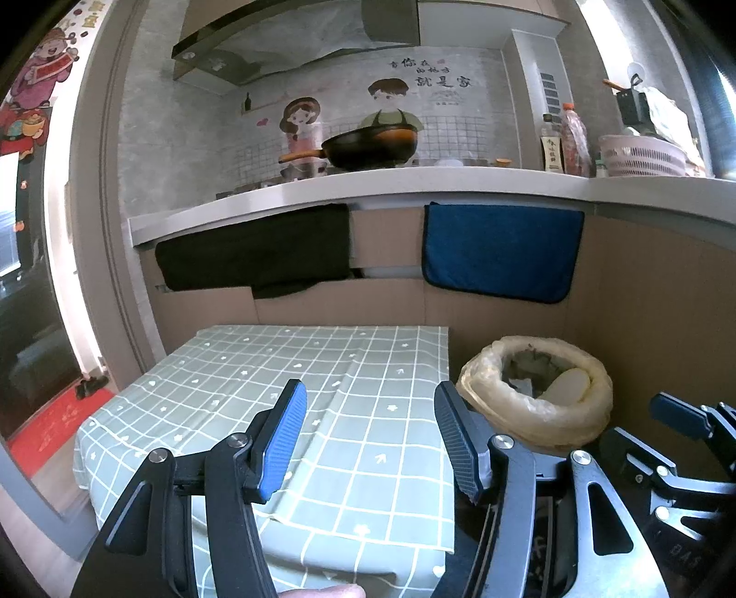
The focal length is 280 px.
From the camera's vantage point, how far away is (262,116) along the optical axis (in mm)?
1027

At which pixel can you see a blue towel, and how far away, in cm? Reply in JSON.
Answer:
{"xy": [502, 253], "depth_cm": 55.2}

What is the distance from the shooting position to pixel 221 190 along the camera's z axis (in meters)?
1.18

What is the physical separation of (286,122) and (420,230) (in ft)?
3.09

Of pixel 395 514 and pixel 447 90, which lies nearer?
pixel 395 514

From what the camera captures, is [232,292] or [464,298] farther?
[232,292]

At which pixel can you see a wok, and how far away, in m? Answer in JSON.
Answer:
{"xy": [373, 147], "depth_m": 0.708}

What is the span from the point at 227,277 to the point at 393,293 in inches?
17.49

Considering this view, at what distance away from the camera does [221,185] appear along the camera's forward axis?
1.16 meters

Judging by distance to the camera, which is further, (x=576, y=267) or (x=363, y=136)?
(x=363, y=136)

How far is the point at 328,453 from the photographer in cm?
30.4

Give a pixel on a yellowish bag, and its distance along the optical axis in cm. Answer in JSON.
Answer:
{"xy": [534, 414], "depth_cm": 30.6}

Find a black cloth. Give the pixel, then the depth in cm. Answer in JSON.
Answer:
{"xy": [258, 253], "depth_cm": 65.2}

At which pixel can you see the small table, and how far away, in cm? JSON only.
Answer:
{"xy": [322, 368], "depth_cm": 50.1}

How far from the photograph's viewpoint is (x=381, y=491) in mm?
249

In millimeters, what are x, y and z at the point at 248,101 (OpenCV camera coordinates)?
(-585, -1014, 1002)

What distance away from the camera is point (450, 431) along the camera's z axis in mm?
93

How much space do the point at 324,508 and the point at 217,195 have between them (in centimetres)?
137.9

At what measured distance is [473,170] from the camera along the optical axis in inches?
19.18

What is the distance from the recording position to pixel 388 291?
638 millimetres

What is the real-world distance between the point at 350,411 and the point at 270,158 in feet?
3.88

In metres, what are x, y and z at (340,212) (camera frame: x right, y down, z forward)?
(-0.062, -0.211, 0.585)
